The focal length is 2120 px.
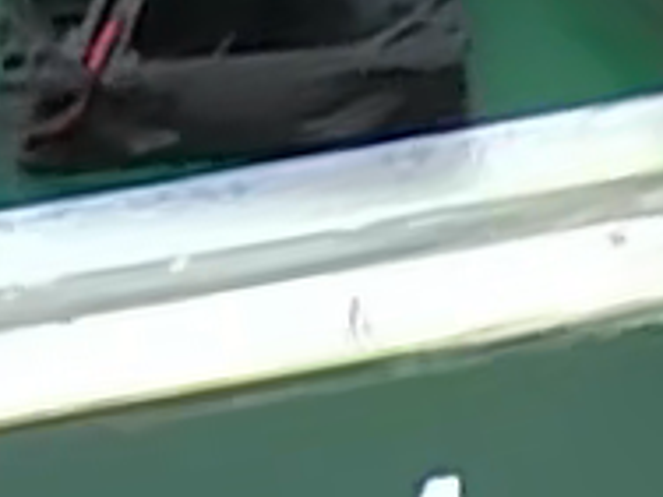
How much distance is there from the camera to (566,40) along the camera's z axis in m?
0.39

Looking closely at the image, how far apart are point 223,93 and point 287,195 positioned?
2.0 cm

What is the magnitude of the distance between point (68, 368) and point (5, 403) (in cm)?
1.2

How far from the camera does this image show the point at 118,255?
350 millimetres

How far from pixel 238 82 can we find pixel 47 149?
38 millimetres

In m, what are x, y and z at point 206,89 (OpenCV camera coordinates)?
(-0.021, -0.027, 0.355)

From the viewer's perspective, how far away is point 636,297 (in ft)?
1.11

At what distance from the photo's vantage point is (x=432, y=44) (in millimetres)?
349

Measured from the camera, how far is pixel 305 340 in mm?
340

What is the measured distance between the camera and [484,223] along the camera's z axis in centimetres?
35.3

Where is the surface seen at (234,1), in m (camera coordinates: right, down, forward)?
(-0.017, -0.043, 0.372)

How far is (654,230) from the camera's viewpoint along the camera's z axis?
0.35 metres

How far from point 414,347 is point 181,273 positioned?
0.04m

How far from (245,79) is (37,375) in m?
0.06

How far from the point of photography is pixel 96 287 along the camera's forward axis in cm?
34.7

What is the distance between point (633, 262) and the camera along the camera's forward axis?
13.55 inches

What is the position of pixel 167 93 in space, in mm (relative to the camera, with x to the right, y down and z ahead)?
(-27, -26, 354)
